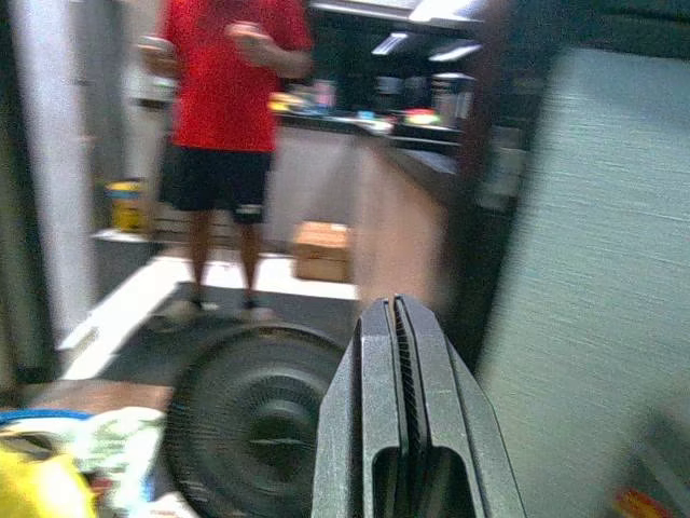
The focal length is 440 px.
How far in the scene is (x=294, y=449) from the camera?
592 millimetres

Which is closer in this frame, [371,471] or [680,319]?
[371,471]

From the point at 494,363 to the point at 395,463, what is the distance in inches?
13.99

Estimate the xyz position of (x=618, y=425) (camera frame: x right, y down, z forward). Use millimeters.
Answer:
(267, 171, 424)

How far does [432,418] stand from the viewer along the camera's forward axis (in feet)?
0.233

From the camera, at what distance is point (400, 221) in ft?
3.462

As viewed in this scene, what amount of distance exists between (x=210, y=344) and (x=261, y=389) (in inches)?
3.60

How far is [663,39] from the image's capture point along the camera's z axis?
0.993 feet

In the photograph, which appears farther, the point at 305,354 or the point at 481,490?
the point at 305,354

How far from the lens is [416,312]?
0.094 m

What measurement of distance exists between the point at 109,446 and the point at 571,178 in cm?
55.2

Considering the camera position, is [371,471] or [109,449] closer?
[371,471]

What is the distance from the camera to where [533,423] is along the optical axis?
417 millimetres

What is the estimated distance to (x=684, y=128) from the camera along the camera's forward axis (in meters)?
0.332

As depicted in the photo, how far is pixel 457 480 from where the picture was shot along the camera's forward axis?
67mm

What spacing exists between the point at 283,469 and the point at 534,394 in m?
0.368

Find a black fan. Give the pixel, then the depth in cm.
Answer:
[243,421], 59.5 cm

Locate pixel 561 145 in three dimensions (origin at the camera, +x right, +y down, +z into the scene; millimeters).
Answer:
(163, -80, 328)
